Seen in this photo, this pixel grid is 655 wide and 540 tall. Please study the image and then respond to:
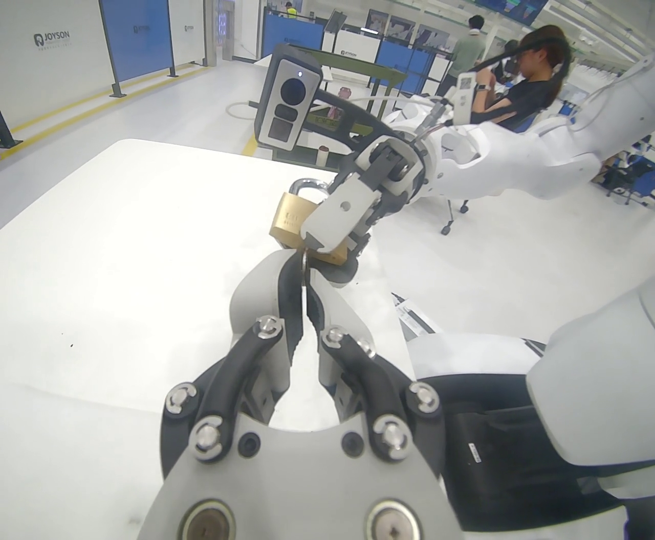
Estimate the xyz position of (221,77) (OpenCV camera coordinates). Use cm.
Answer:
(-146.3, -325.3, 391.6)

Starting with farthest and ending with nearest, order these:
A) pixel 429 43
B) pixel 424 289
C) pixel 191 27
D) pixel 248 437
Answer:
pixel 429 43, pixel 191 27, pixel 424 289, pixel 248 437

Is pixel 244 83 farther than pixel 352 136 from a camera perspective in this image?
Yes

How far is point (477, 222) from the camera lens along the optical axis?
6.545ft

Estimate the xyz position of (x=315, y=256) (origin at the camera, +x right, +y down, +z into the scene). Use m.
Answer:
(0.003, -0.009, 0.135)

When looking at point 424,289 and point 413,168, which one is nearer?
point 413,168

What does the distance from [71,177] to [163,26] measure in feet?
14.054

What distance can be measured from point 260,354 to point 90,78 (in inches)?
139.10

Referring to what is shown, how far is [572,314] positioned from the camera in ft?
4.641

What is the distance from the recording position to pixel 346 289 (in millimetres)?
368

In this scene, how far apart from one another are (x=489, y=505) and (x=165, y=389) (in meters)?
0.668

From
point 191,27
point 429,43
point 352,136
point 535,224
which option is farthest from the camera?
point 429,43

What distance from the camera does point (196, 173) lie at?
51.0cm

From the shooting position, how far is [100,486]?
0.168 metres

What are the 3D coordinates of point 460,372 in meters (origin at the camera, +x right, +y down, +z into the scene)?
(0.374, 0.246, 0.592)

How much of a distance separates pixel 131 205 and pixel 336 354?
1.536ft

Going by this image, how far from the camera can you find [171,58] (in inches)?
131.40

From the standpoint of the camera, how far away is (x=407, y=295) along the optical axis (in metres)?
1.248

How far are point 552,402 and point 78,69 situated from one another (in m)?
3.613

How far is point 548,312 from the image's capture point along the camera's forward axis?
1.382 meters

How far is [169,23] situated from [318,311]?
488.1cm

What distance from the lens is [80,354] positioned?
0.766 ft

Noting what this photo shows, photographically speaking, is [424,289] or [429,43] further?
[429,43]
